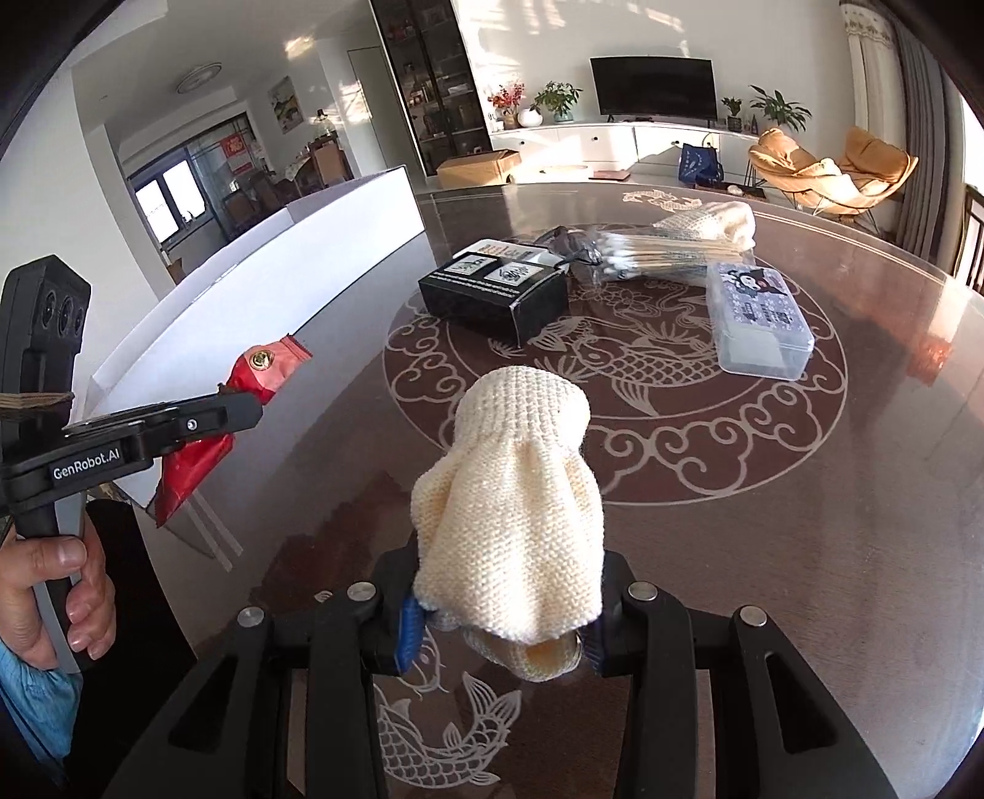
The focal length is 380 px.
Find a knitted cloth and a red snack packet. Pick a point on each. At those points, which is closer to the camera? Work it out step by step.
Knitted cloth: at (507, 511), depth ≈ 8.0 cm
Red snack packet: at (261, 370), depth ≈ 17.3 cm
Comparison: 8.0 < 17.3
Closer: knitted cloth
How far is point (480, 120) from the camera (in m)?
2.491
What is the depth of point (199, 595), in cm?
17.1
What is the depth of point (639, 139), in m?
2.008
